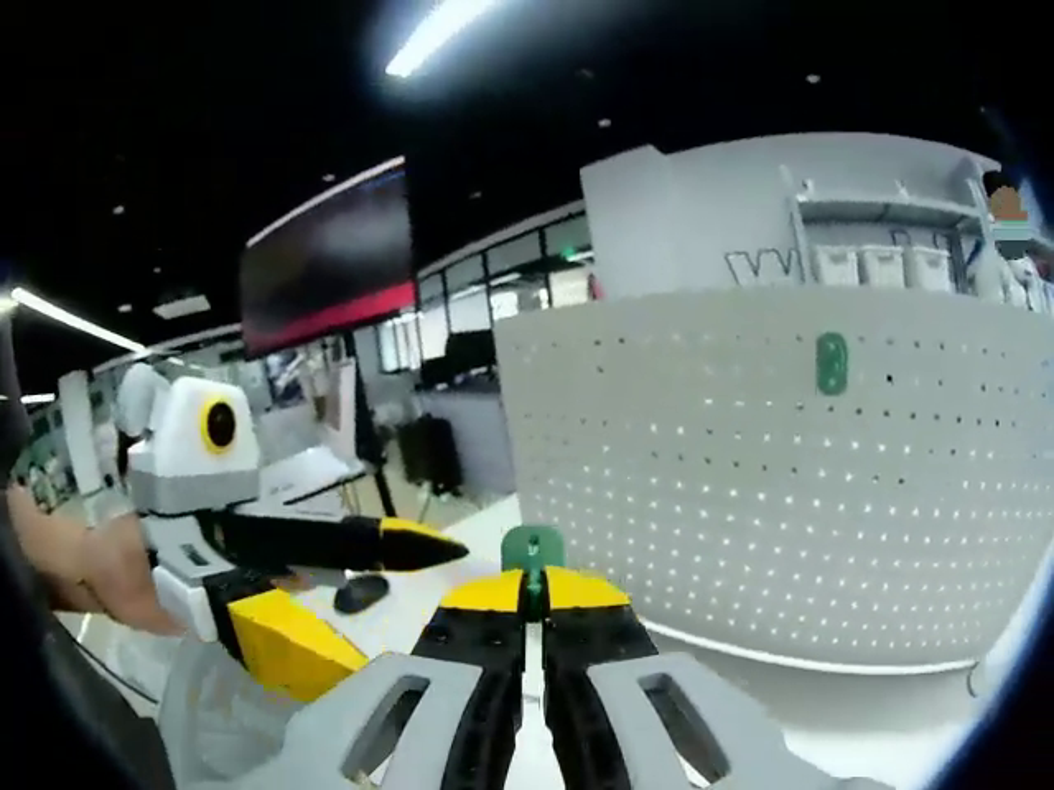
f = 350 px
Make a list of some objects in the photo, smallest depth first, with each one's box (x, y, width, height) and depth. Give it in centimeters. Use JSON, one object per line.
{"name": "black computer mouse", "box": [333, 574, 57, 40], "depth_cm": 42.1}
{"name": "large black screen", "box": [240, 160, 175, 197], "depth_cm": 60.5}
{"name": "black chair", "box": [397, 415, 66, 79], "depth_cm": 256.0}

